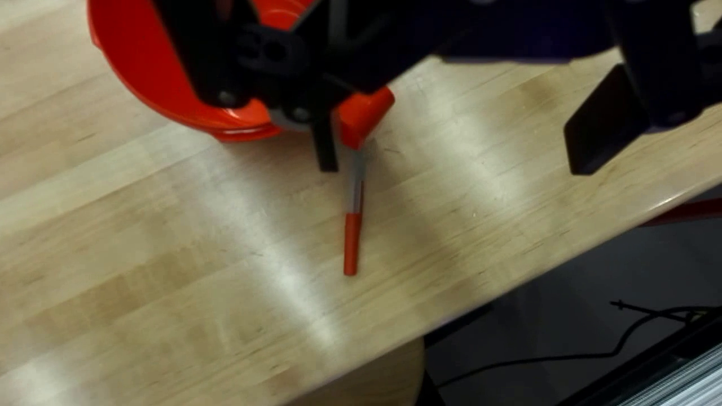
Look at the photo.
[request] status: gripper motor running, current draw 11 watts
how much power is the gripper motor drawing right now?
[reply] the gripper motor is drawing 11 watts.
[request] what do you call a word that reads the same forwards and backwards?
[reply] it's called a palindrome.
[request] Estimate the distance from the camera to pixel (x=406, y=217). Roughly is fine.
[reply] 28 centimeters
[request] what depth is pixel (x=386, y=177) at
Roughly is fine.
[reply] 28 centimeters
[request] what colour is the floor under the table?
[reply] dark grey
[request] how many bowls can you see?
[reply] there's one bowl.
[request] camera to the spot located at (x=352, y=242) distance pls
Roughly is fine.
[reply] 27 centimeters
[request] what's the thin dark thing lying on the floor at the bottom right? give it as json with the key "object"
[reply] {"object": "cable"}
